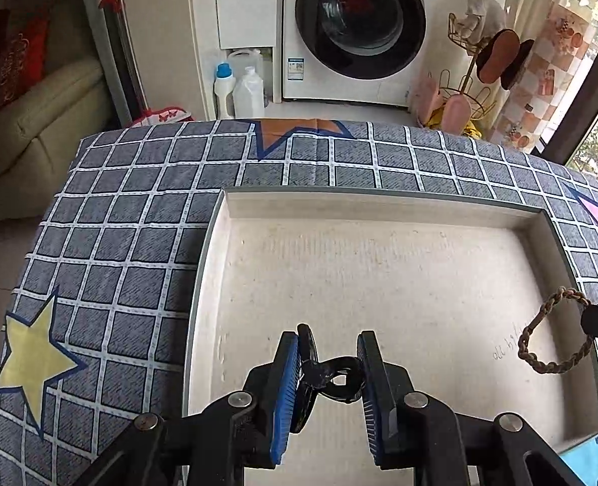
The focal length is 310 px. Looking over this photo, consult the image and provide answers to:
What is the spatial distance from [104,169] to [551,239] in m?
0.46

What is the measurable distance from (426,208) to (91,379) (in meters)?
0.29

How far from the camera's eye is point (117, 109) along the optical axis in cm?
99.8

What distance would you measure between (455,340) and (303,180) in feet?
0.61

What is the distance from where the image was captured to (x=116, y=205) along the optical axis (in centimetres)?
26.6

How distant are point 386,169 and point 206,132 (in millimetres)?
197

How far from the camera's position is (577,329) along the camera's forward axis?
169mm

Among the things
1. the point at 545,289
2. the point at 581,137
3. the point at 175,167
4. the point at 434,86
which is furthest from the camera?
the point at 434,86

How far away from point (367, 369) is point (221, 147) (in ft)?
0.91

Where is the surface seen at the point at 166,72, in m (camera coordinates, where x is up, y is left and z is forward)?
(0.560, 0.444, 0.849)

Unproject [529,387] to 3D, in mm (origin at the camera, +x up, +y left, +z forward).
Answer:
(-106, -169, 165)

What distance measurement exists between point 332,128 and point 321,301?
0.20 m

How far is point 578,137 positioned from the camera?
2.435ft

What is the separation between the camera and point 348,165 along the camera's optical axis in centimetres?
29.0

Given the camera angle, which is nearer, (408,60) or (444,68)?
(408,60)

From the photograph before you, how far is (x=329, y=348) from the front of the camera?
0.628 feet

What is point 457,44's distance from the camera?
89.1 cm

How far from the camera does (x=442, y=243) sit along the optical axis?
238 mm

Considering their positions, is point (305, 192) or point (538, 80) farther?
point (538, 80)

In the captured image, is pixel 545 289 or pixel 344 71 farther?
pixel 344 71

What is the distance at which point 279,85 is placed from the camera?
1.25m

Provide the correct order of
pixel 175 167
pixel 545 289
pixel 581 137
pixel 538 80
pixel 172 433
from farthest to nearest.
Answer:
pixel 581 137 > pixel 538 80 > pixel 175 167 > pixel 545 289 > pixel 172 433

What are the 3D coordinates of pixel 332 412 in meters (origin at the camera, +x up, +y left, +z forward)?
(-0.102, -0.019, 0.168)
